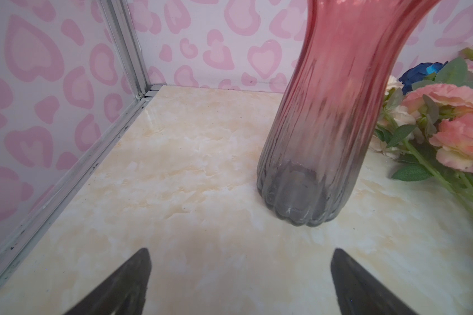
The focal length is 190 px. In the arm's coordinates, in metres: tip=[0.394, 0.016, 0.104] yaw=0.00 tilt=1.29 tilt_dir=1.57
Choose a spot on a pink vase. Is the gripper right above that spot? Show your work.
Pink vase: at (362, 19)
Spot straight below the gripper: (235, 305)
Error right in the image: about 0.059 m
Error up in the image: about 0.074 m
Image right, in the arm's axes = (cos(yaw), sin(yaw)) = (cos(0.00), sin(0.00)) = (1.000, 0.000)
Image up, in the arm's axes = (-sin(yaw), cos(yaw)) = (0.000, 1.000)
Move = error right * image right + error up * image up = 0.059 * (1.000, 0.000) + 0.074 * (0.000, 1.000) = (0.059, 0.074) m
Target = tip + move = (0.394, 0.016) + (0.059, 0.074) = (0.453, 0.090) m
Length of the move = sqrt(0.059^2 + 0.074^2) = 0.095 m
Lined up (within 0.02 m)? 0.095 >= 0.02, so no
